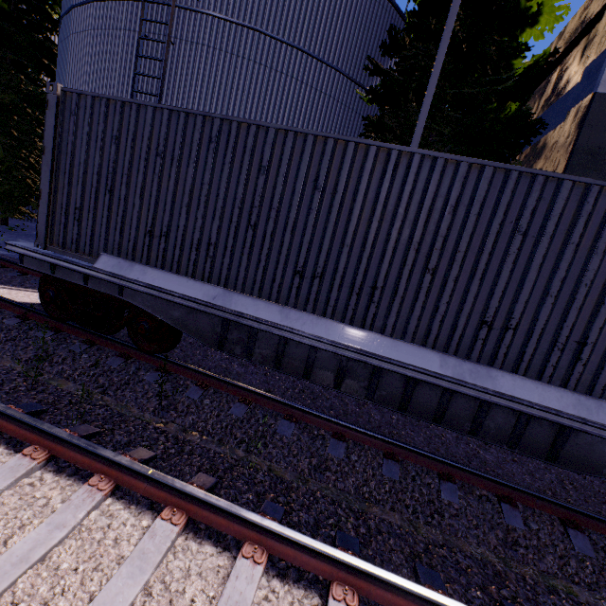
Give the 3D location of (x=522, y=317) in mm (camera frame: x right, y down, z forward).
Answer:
(2711, 182, 3748)

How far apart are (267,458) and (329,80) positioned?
12.1 m

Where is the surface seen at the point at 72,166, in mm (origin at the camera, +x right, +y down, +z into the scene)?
(-3787, -2247, 4977)

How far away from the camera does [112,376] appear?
15.6 ft

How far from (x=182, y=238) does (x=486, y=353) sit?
4589 millimetres

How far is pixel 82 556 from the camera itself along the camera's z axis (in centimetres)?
230

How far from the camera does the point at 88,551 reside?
92.0 inches

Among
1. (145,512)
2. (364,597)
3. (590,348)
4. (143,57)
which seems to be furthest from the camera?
(143,57)

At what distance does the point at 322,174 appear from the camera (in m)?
4.05

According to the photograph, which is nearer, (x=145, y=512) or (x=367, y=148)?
(x=145, y=512)

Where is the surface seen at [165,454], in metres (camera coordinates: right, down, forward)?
(-1.61, 1.76, 3.54)

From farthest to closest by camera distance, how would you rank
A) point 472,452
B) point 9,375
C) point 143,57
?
point 143,57 → point 472,452 → point 9,375

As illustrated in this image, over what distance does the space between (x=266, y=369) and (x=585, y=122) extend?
9.08 meters

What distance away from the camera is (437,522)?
3.58 m

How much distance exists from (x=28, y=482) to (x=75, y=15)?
15.6m

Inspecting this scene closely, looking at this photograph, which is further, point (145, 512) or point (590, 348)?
point (590, 348)

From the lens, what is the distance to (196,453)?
3.71 m

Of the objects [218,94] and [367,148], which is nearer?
[367,148]

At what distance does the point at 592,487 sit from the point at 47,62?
25.0m

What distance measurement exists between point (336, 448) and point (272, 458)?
37.4 inches

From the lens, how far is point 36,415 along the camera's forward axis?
11.6 ft

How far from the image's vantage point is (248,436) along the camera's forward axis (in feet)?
13.8

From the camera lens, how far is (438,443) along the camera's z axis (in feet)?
16.7
